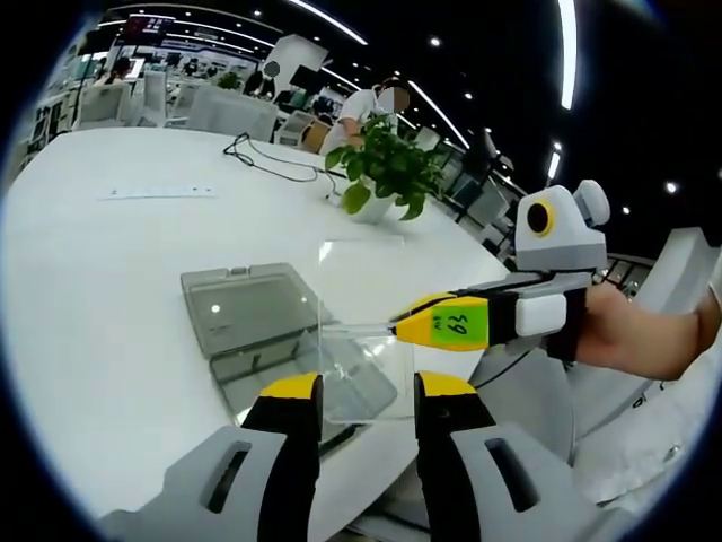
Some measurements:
3D dist the spot at (495, 270) to the spot at (227, 436): 1435 mm
estimated depth of the spot at (315, 364): 264 mm
camera range to the spot at (547, 156): 3187 mm
range the spot at (315, 364) to the spot at (529, 229): 262 mm
deeper object, the spot at (227, 436) vs the spot at (529, 229): the spot at (529, 229)
less depth (the spot at (495, 270) vs the spot at (196, 255)): the spot at (196, 255)
the spot at (328, 99) to the spot at (547, 156) straight line: 4782 mm
the spot at (328, 99) depth estimate: 4320 mm
